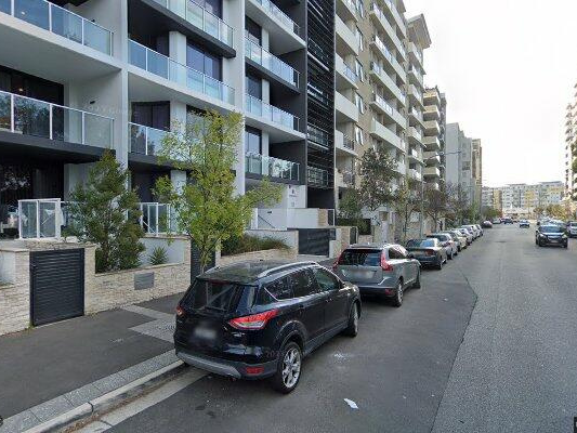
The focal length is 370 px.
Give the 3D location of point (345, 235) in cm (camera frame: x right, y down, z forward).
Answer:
(333, 110, 2129)

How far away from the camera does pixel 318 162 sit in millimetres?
25608

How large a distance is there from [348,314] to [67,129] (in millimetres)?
10084

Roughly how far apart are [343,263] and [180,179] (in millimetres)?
8431

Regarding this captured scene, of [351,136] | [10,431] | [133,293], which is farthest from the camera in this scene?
[351,136]

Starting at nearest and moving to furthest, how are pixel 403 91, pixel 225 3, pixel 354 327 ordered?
pixel 354 327
pixel 225 3
pixel 403 91

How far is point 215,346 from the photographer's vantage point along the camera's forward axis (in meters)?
4.59

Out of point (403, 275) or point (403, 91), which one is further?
point (403, 91)

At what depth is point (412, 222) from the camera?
42034 millimetres

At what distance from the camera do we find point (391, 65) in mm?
41640

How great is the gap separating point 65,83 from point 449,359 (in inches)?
598

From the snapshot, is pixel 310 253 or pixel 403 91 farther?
pixel 403 91

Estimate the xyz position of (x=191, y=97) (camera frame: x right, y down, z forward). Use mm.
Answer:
(-4070, -4950, 15182)

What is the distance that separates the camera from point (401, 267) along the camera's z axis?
32.3 ft

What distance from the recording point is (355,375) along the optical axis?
17.2ft

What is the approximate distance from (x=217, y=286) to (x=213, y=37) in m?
14.7

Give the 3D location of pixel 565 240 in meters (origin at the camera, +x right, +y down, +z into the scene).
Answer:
(20.23, 1.78, 27.09)

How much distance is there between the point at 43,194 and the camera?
13.0 metres

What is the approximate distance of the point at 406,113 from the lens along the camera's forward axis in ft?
160

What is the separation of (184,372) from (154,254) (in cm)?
590

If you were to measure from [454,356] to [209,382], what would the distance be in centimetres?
388

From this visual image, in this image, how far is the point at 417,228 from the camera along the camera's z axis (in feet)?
141
